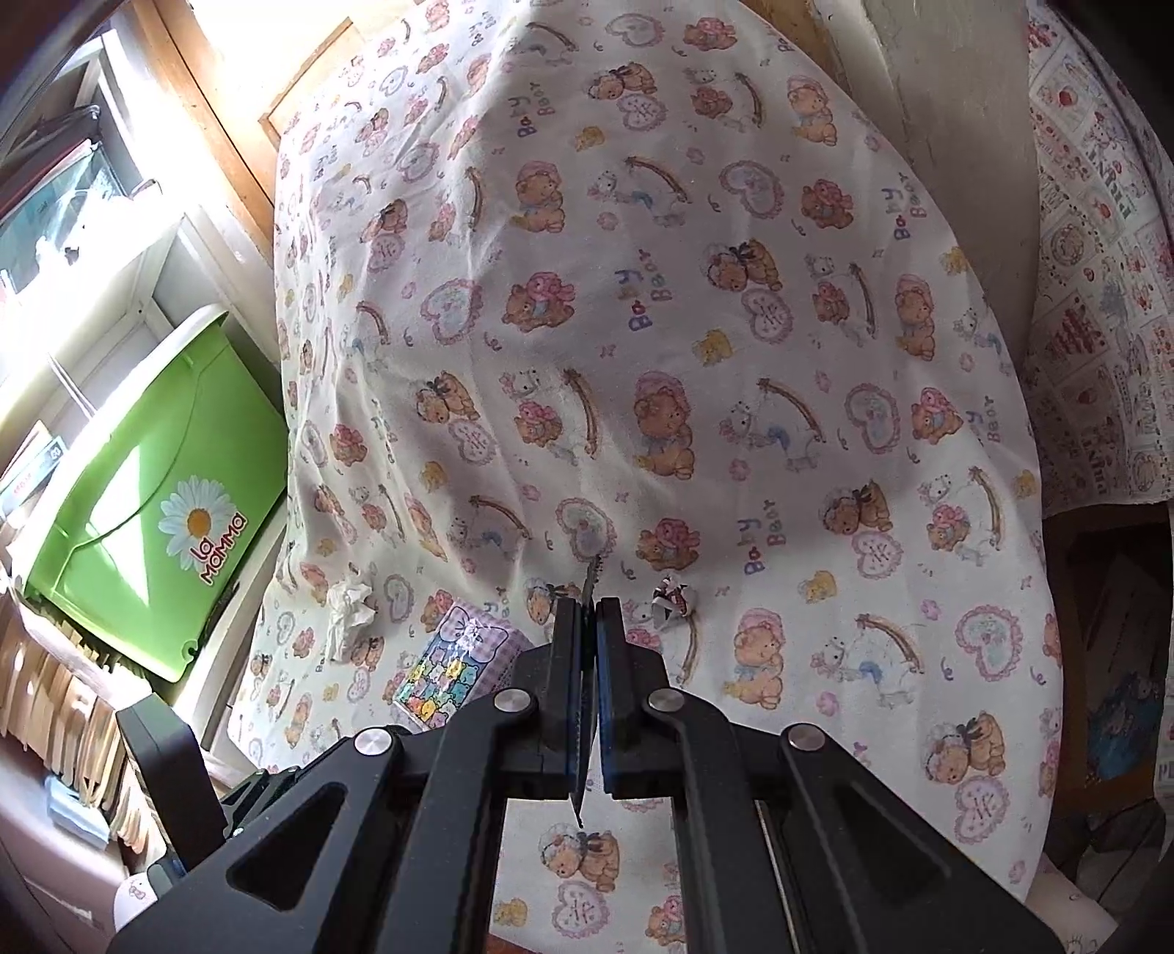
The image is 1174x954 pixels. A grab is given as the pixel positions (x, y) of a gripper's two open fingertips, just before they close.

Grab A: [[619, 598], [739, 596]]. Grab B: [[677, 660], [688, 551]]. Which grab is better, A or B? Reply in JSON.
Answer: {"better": "A", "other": "blocked"}

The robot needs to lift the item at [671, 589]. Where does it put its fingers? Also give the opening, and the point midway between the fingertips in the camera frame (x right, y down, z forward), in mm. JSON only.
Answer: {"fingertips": [[621, 602], [734, 606]], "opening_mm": 59, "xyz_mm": [43, 54, 212]}

